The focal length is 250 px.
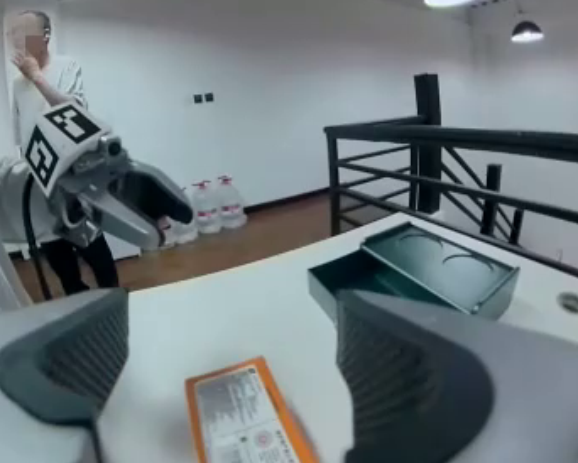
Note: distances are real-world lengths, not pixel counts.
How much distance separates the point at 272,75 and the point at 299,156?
90.6 cm

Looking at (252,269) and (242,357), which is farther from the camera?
(252,269)

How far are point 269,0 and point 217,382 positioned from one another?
299.5 cm

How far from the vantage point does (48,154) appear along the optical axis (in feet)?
0.52

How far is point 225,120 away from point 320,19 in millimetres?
1607

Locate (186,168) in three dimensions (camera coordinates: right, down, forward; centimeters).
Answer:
(-95.6, -57.9, 221.3)

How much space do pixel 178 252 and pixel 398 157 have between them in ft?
8.98

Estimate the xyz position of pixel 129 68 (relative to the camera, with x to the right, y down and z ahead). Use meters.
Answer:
(-1.379, -1.401, 1.649)

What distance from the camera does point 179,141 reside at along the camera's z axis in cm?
209.4

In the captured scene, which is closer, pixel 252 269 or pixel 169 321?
pixel 169 321

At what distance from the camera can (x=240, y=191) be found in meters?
2.54

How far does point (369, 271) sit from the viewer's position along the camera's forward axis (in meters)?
0.53

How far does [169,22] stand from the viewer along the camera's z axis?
1.64 metres

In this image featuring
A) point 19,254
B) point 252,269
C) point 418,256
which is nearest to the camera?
point 418,256

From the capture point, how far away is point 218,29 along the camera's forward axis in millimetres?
1860

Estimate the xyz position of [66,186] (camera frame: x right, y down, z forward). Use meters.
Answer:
(-0.197, -0.031, 0.173)

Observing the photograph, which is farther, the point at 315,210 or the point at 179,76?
the point at 315,210

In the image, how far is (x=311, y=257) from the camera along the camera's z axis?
0.60 metres

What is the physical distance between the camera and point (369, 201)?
57.32 inches

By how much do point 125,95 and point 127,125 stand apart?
0.28 meters

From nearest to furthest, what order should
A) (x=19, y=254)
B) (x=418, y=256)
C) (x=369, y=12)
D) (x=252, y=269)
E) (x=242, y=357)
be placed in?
(x=242, y=357), (x=418, y=256), (x=252, y=269), (x=19, y=254), (x=369, y=12)

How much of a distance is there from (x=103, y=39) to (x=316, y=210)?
2663 mm

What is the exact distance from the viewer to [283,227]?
2404mm
